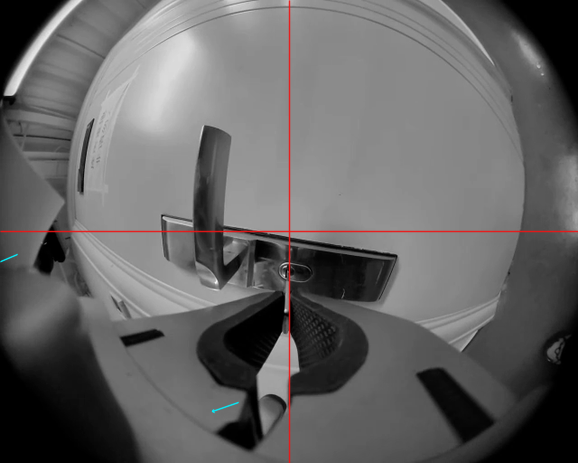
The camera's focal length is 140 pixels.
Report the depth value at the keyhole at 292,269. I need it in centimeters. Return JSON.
{"answer_cm": 14.9}
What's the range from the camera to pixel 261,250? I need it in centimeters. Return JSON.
{"answer_cm": 14.6}
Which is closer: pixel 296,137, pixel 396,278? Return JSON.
{"answer": "pixel 296,137"}
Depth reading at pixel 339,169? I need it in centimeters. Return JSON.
{"answer_cm": 13.5}
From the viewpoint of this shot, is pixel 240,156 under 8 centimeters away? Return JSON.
{"answer": false}
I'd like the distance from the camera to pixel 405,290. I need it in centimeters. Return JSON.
{"answer_cm": 16.0}
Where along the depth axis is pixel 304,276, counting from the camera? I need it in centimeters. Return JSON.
{"answer_cm": 15.1}
